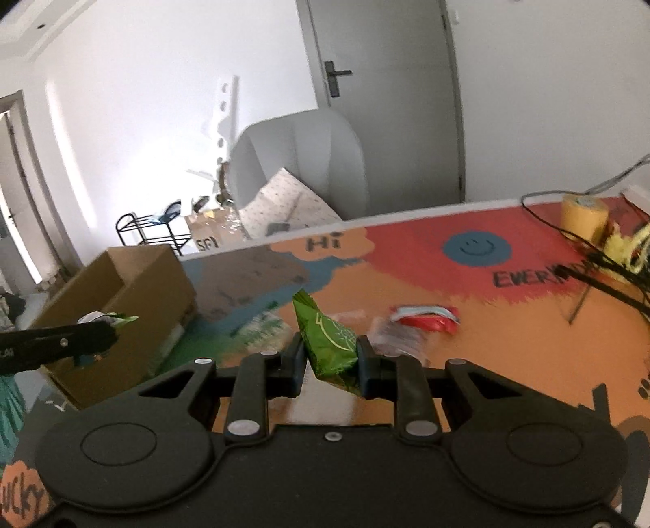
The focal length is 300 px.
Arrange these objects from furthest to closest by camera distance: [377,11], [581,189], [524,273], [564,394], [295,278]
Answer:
1. [377,11]
2. [581,189]
3. [295,278]
4. [524,273]
5. [564,394]

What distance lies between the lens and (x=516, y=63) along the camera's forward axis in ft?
2.761

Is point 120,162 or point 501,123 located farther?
point 120,162

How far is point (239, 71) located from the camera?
58.38 inches

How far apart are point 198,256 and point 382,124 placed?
5.064 feet

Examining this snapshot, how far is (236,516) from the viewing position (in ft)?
0.109

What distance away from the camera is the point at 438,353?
247 millimetres

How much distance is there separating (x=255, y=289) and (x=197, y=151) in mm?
1755

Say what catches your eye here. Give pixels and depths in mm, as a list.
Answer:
- red packet (427, 319): 263 mm
- green snack packet (329, 345): 124 mm
- yellow tape roll (583, 217): 305 mm

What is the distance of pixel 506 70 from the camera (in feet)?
3.086

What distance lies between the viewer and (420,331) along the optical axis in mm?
246

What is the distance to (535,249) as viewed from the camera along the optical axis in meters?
0.337

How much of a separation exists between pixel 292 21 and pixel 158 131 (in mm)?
1125

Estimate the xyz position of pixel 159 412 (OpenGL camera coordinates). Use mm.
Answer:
(-40, -33, -56)

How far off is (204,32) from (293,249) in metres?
1.818

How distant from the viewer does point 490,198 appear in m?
1.496

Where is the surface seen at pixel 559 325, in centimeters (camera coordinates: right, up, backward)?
(22.1, -5.6, -23.2)

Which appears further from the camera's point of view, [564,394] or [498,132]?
[498,132]
